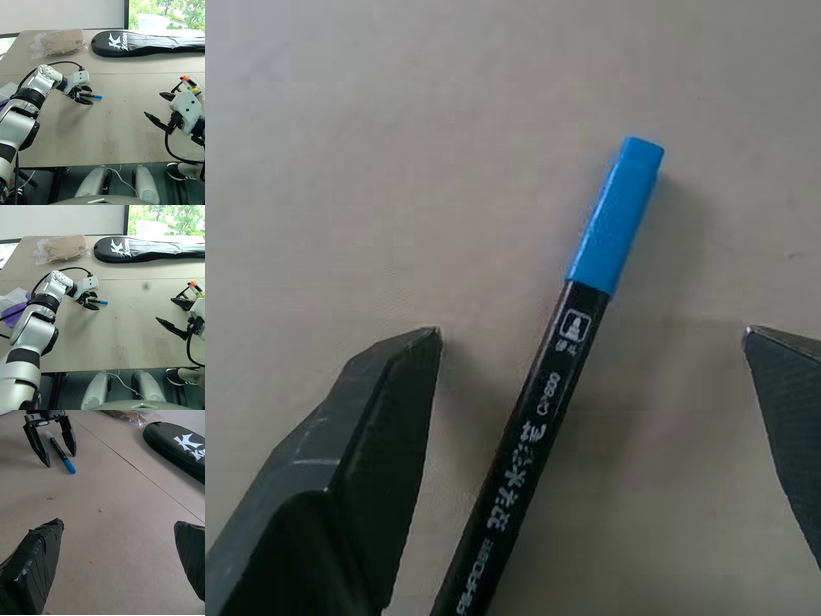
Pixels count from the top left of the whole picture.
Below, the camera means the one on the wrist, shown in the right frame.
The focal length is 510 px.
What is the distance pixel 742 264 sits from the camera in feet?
0.344

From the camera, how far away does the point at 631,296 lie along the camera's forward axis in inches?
4.09

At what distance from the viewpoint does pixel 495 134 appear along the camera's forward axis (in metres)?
0.112

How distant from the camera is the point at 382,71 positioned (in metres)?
0.115

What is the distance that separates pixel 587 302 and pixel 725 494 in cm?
4.5

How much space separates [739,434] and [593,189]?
5.8cm

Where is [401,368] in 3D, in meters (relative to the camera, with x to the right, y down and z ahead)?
(-0.017, 0.009, 0.078)

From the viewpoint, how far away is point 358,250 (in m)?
0.106

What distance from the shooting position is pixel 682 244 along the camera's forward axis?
0.348ft

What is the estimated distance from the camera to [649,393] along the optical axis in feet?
0.326

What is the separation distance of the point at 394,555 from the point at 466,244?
60 mm

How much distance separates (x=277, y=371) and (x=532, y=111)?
76mm

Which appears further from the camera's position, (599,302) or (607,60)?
(607,60)

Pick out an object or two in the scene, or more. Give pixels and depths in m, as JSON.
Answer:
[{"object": "black pen", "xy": [550, 425], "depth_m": 0.091}]

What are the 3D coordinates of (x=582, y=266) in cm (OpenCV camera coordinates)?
(1.3, -0.8, 9.6)

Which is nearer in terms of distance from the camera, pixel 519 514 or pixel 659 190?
pixel 519 514

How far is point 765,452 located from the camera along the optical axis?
0.096 m
